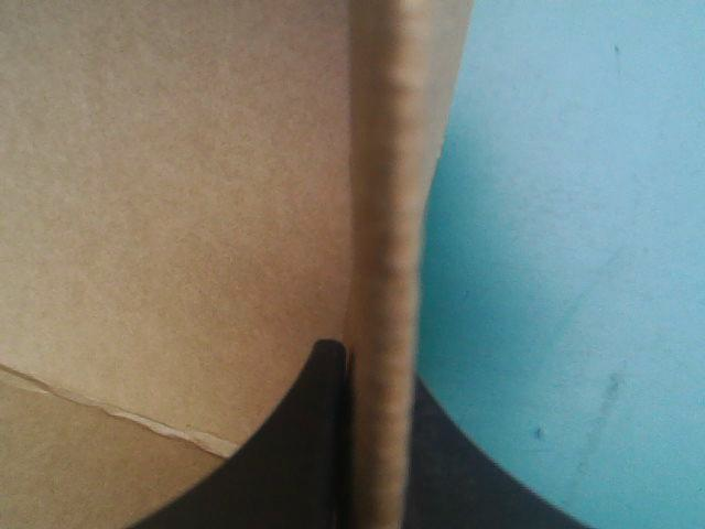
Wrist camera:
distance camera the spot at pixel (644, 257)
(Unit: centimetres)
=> 23.0 centimetres
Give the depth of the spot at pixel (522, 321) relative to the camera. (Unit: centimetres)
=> 24.0 centimetres
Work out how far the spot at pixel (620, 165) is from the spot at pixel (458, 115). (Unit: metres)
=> 0.071 metres
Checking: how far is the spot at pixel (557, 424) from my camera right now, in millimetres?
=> 237 millimetres
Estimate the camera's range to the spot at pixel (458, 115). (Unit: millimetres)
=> 245 millimetres
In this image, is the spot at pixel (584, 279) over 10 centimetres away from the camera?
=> yes
